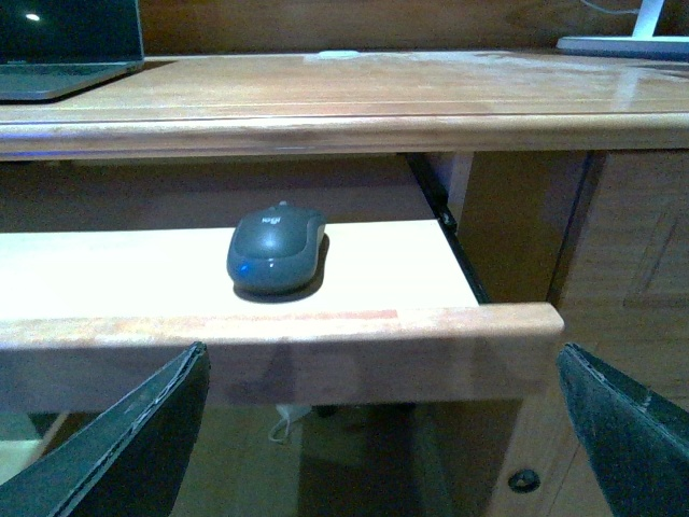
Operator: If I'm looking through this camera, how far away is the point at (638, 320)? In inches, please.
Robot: About 16 inches.
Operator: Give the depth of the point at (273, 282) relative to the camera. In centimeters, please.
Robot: About 24 centimeters.
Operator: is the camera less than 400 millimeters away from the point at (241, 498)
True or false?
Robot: False.
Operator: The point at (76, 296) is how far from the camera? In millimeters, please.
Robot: About 253 millimeters.
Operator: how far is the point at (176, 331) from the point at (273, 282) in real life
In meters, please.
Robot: About 0.06 meters.
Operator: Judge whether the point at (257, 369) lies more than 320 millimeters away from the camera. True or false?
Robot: False.
